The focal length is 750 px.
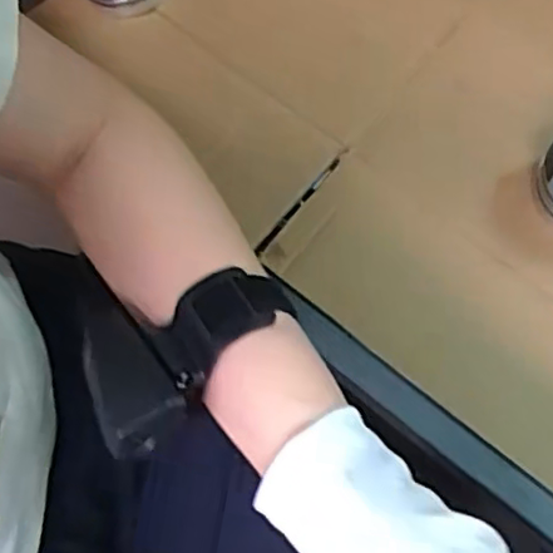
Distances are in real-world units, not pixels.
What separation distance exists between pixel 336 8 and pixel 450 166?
236mm

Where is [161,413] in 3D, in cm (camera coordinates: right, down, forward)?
(-4.7, 5.6, 31.7)

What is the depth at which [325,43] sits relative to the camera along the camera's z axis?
79.5 centimetres

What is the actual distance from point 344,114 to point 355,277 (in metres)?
0.17

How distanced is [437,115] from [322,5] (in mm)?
195

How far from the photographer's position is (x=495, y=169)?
2.376 feet

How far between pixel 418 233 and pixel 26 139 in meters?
0.45

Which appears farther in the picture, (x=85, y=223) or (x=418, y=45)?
(x=418, y=45)

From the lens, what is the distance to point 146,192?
0.38 m

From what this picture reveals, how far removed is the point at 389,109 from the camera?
759 mm

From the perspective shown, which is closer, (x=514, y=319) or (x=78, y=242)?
(x=78, y=242)

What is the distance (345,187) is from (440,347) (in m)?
0.19

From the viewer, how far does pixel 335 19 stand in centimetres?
81.6

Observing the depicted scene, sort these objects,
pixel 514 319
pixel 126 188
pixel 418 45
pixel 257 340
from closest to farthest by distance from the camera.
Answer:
pixel 257 340 < pixel 126 188 < pixel 514 319 < pixel 418 45

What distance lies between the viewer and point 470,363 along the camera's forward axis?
71.5cm

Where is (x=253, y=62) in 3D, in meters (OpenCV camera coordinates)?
(-0.023, -0.227, 0.791)

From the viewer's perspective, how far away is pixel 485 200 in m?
0.72

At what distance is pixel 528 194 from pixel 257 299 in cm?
45.6

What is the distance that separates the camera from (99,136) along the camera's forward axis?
14.79 inches

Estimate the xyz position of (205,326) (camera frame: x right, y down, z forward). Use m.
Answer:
(-0.031, 0.022, 0.338)

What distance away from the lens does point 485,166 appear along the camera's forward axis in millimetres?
727

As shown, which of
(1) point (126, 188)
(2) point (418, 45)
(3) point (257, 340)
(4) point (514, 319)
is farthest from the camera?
(2) point (418, 45)
